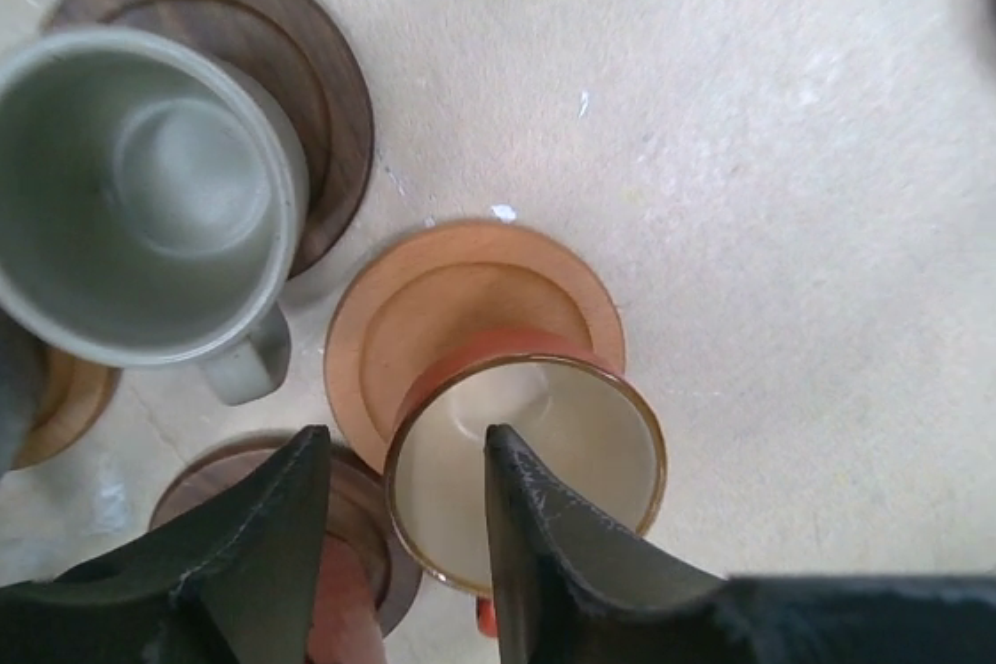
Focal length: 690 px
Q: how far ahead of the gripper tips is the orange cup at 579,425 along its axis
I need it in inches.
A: Approximately 1.3 inches.
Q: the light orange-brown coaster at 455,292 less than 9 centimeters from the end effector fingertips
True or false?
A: True.
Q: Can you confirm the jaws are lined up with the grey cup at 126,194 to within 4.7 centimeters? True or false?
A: False.
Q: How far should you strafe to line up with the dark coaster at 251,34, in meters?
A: Maybe 0.040 meters left.
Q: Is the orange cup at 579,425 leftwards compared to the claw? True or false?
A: False.
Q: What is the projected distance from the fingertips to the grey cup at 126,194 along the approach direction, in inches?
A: About 2.7 inches along the axis.
